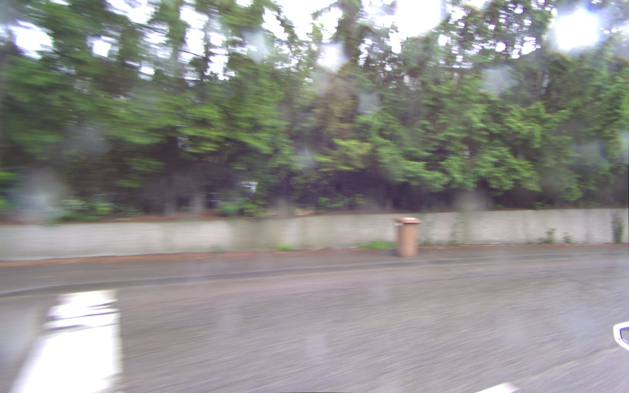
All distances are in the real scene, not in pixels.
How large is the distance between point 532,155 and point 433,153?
544 centimetres

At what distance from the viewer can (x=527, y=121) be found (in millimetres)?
10452

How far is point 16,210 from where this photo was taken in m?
6.49

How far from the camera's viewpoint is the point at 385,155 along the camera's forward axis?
8178 mm

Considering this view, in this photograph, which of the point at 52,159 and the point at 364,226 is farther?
the point at 364,226

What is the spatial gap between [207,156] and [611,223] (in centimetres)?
1567

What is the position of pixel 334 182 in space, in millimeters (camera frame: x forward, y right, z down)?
(9562, 520, -472)

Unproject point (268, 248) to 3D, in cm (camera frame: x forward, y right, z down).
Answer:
(806, -122, 120)

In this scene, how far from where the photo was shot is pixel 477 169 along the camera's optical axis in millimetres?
8874

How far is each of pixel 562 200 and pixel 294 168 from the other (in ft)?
38.4

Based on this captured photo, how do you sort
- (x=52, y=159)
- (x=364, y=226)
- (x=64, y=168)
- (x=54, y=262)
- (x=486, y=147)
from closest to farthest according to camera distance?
(x=54, y=262)
(x=52, y=159)
(x=64, y=168)
(x=364, y=226)
(x=486, y=147)

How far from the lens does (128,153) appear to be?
7.61 metres

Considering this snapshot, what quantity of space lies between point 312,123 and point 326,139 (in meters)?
0.59

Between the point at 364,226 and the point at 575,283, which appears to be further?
the point at 364,226

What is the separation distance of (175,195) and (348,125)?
522 centimetres

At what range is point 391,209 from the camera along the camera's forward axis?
1013 centimetres

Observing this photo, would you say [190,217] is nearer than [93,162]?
No

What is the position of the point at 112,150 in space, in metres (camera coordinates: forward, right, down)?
(7.00, -4.43, -1.00)

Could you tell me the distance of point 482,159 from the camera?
29.1ft

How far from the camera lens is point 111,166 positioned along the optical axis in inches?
268

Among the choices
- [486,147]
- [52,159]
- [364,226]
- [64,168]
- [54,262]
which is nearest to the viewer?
[54,262]

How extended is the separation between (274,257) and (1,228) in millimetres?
5152

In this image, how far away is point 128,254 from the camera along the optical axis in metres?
6.69
